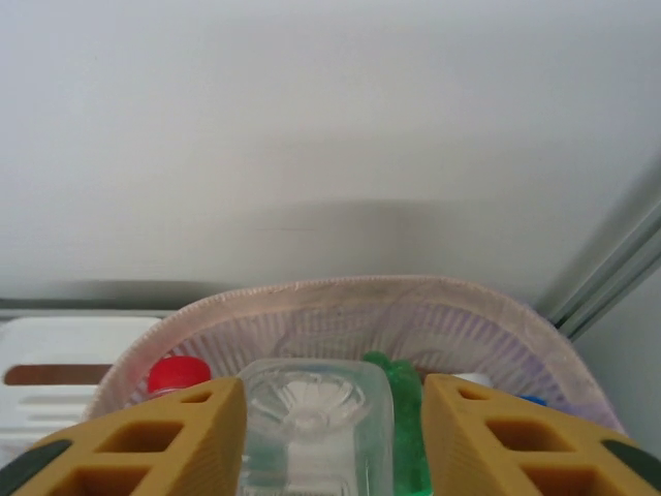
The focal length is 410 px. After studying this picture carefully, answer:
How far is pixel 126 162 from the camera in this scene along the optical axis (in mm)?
382

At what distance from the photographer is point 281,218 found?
45.2 centimetres

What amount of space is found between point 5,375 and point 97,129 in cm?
27.1

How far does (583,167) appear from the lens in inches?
15.81

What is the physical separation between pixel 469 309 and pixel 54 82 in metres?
0.352

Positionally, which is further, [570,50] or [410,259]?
[410,259]

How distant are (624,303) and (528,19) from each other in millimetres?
382

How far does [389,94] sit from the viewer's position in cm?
33.0

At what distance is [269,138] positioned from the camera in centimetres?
36.4

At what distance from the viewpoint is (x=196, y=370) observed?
0.706ft

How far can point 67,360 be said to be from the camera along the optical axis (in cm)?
41.8

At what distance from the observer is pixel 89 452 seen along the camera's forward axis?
0.199ft

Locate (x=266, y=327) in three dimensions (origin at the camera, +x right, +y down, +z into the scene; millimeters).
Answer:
(-40, 50, 254)

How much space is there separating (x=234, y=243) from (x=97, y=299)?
25.5cm

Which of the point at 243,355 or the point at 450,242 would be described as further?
the point at 450,242

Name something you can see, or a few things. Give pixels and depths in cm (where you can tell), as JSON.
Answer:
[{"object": "clear bottle", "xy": [315, 408]}, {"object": "green bottle", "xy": [405, 413], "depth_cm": 22.6}, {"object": "red cap", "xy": [178, 373], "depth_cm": 20.9}]

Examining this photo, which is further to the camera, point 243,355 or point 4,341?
point 4,341

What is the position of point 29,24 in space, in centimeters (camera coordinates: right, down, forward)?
(-21.1, -15.6, 28.2)
